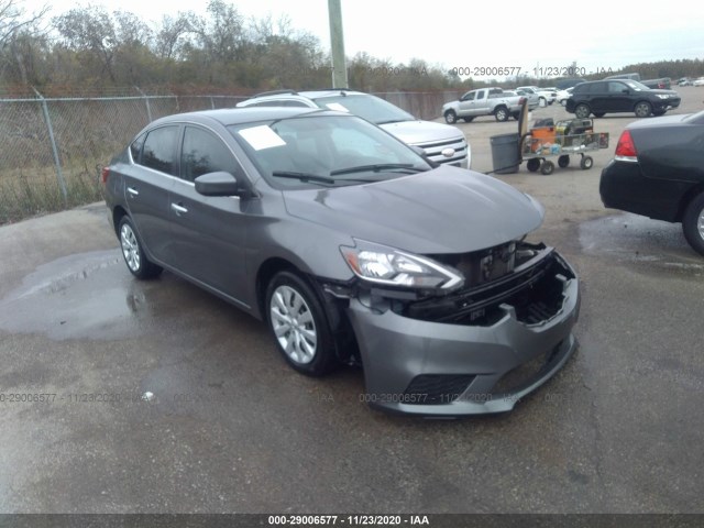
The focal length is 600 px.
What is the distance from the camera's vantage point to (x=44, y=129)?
1174cm

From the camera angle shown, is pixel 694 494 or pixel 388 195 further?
pixel 388 195

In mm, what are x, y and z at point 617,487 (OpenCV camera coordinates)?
(1205, 1015, 2703)

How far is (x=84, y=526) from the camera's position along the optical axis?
2.73 meters

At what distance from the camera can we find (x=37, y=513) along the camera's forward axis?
285 centimetres

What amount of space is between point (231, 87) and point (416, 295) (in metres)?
26.5

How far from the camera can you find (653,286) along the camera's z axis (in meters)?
5.02

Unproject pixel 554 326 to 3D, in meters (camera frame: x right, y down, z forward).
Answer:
(1.13, 0.35, 3.32)

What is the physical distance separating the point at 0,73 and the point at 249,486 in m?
22.1

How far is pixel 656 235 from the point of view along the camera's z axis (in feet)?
21.4

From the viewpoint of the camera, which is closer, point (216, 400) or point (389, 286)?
point (389, 286)

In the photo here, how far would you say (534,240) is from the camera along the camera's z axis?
21.5ft

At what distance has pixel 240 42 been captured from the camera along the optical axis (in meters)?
35.7

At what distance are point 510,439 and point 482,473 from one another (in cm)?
33

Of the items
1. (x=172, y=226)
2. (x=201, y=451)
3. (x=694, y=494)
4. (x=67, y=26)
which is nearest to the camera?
(x=694, y=494)

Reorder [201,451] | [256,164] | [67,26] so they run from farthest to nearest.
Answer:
1. [67,26]
2. [256,164]
3. [201,451]

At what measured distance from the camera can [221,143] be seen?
4348mm

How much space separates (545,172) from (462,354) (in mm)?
8753

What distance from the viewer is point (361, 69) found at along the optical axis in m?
34.9

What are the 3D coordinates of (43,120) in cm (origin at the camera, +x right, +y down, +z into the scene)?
(-604, -281, 1166)

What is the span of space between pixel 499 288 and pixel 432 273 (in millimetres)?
501

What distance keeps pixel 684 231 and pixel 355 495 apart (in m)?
4.46

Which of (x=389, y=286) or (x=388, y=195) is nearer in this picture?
(x=389, y=286)
